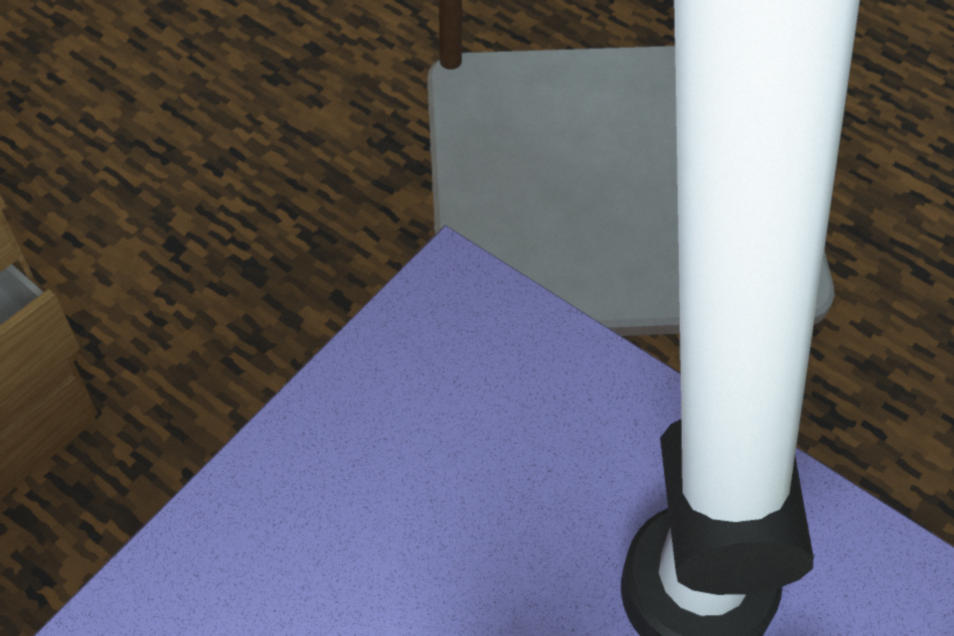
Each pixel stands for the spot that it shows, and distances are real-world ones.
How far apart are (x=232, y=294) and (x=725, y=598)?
136.1 cm

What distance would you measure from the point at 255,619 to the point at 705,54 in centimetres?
51.6

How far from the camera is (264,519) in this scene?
81.7 centimetres

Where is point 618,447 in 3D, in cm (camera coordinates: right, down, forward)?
(9.3, 8.5, 84.8)

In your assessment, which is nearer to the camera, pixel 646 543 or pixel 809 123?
pixel 809 123

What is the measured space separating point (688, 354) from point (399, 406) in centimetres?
35.5

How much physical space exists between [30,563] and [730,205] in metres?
1.510

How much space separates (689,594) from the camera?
73.4cm

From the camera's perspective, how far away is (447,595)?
2.594 ft

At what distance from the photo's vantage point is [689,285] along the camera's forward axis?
0.495 m

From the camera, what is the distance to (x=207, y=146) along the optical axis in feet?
7.005

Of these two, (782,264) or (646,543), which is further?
(646,543)

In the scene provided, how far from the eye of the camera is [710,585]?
0.680m

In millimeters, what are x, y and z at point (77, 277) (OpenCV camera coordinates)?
(-614, -62, 1987)

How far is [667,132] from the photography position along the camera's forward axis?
5.105ft

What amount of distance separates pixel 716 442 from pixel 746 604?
0.703ft

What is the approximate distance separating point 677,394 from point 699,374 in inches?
13.20

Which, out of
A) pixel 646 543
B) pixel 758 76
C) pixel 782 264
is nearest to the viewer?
pixel 758 76

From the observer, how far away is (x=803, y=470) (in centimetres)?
84.1

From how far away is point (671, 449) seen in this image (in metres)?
0.686

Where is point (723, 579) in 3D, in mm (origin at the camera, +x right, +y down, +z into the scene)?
(129, 136, 674)

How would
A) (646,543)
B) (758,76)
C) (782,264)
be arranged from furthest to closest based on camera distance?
(646,543), (782,264), (758,76)
